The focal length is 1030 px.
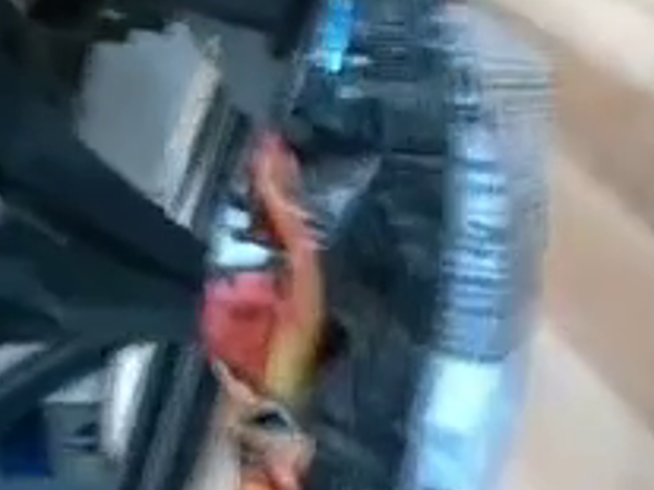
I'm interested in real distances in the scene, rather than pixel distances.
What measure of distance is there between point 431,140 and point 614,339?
153 millimetres

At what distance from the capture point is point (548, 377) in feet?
1.016

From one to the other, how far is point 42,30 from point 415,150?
0.097 metres

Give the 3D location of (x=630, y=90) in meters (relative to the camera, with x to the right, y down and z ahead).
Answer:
(0.088, -0.044, 0.301)

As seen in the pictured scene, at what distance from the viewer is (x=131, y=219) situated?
205 millimetres

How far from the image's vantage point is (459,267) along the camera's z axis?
15.1 cm

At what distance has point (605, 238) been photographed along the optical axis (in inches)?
11.83

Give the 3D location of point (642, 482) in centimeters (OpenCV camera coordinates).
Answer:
(8.5, 6.4, 26.9)

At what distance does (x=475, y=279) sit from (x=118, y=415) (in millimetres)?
469

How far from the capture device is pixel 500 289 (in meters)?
0.151

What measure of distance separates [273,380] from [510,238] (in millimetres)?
50

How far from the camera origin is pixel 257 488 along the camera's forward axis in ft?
0.581

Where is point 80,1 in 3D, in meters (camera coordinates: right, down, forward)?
(-0.057, -0.056, 0.245)

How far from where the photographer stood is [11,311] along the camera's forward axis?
211 millimetres

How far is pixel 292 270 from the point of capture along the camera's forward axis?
0.176 metres

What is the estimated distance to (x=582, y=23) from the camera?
327 millimetres

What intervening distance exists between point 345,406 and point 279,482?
2.0 cm
